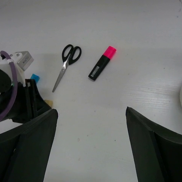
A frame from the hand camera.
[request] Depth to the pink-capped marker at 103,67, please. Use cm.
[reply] Somewhere near 40.6 centimetres.
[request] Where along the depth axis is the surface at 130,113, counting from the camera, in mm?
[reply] The surface at 130,113 sits about 129 millimetres away.
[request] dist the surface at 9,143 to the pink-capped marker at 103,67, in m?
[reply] roughly 0.354 metres
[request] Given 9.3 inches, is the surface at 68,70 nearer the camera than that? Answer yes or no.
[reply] no
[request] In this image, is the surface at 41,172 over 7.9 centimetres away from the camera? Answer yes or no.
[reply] yes
